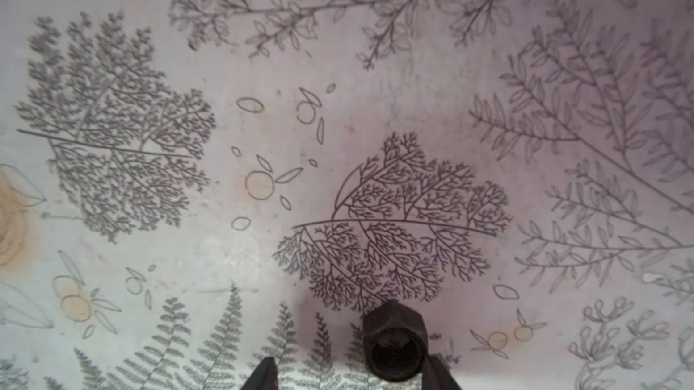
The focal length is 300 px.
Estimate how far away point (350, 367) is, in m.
0.113
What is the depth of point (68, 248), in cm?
10.4
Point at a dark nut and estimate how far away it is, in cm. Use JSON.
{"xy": [395, 330], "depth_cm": 9.5}
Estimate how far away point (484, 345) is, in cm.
10.8
